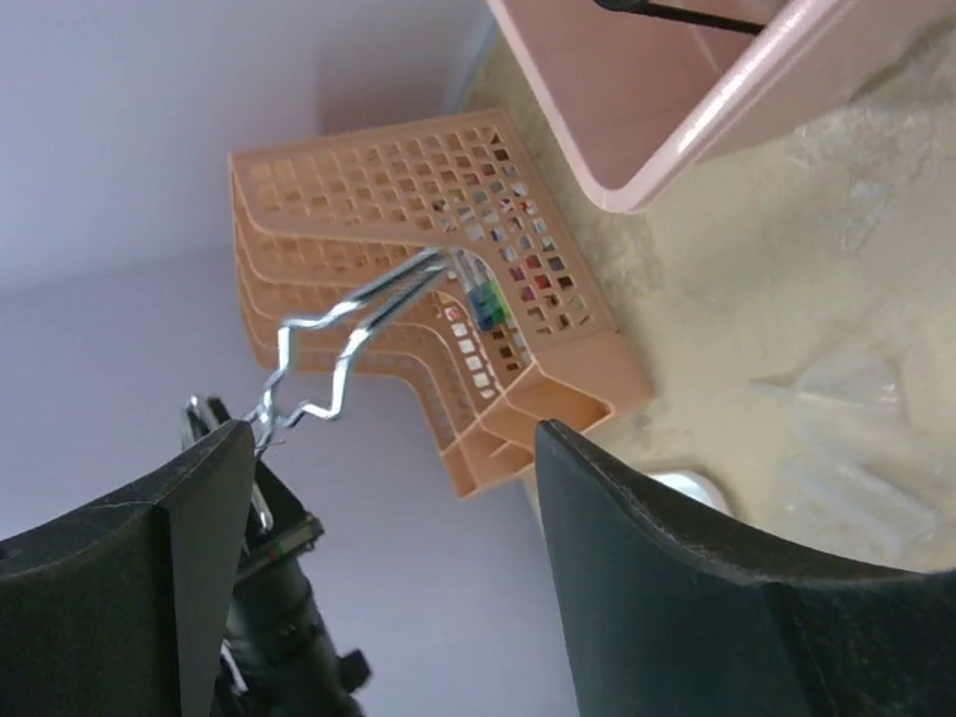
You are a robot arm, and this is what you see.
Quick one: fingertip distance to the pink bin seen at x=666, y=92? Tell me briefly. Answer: I'd put it at 0.289m.
